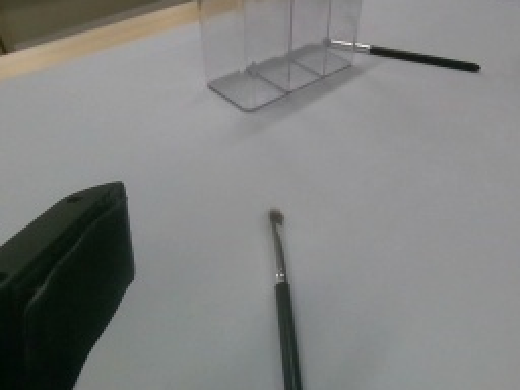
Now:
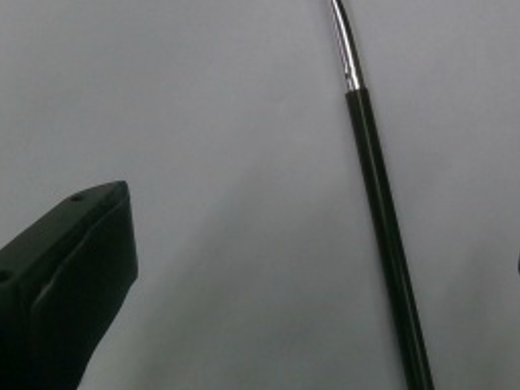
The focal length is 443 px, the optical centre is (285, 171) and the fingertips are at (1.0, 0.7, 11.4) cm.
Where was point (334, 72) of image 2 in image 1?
[269, 274]
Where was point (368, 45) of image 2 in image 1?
[295, 264]
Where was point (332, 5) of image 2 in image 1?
[273, 238]
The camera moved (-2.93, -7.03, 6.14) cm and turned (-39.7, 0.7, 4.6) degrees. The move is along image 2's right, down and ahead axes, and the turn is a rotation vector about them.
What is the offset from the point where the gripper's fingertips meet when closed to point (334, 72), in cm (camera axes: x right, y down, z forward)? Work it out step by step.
Match in image 1: (269, 274)
Lens distortion: small
Without the rotation = (269, 274) rotated by (39.7, -0.7, -4.6) degrees = (257, -49)
Shift in y = -49 − 72 = -121 px
Pixels from centre = -49 − 171 = -220 px
Depth = (focal length × move down − pixels from centre × move ahead) ÷ shift = (443 × (-7.03) − (-220) × 6.14) ÷ (-121) = (-3114.29 − (-1350.8)) ÷ (-121) = -1763.49 ÷ (-121) = 14.6 cm
Right of the camera = (x − centre x) × depth ÷ focal length = (334 − 285) × 14.6 ÷ 443 = 1.6 cm
Down from the camera = (y − centre y) × depth ÷ focal length = (72 − 171) × 14.6 ÷ 443 = -3.3 cm
From the fingertips = (right, down, depth) − fingertips = (1.6, -3.3, 14.6) − (1.0, 0.7, 11.4) = (0.6, -4.0, 3.2) cm
Would closing now pinch that exact spot? no
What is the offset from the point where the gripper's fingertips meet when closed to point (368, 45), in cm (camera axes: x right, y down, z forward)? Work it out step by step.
Match in image 1: (295, 264)
Lens distortion: small
Without the rotation = (295, 264) rotated by (39.7, -0.7, -4.6) degrees = (285, -64)
Shift in y = -64 − 45 = -109 px
Pixels from centre = -64 − 171 = -235 px
Depth = (focal length × move down − pixels from centre × move ahead) ÷ shift = (443 × (-7.03) − (-235) × 6.14) ÷ (-109) = (-3114.29 − (-1442.9)) ÷ (-109) = -1671.39 ÷ (-109) = 15.3 cm
Right of the camera = (x − centre x) × depth ÷ focal length = (368 − 285) × 15.3 ÷ 443 = 2.9 cm
Down from the camera = (y − centre y) × depth ÷ focal length = (45 − 171) × 15.3 ÷ 443 = -4.4 cm
From the fingertips = (right, down, depth) − fingertips = (2.9, -4.4, 15.3) − (1.0, 0.7, 11.4) = (1.9, -5.1, 3.9) cm
Would closing now pinch that exact spot? no
